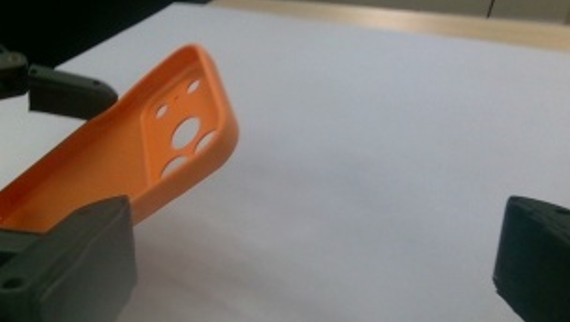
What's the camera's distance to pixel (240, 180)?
28.9 cm.
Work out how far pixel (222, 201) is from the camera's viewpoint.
27.6 cm.
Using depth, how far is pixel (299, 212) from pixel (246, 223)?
3.4 cm.
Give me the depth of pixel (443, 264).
21.3 cm.
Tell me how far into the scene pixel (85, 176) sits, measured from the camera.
19.9 cm.
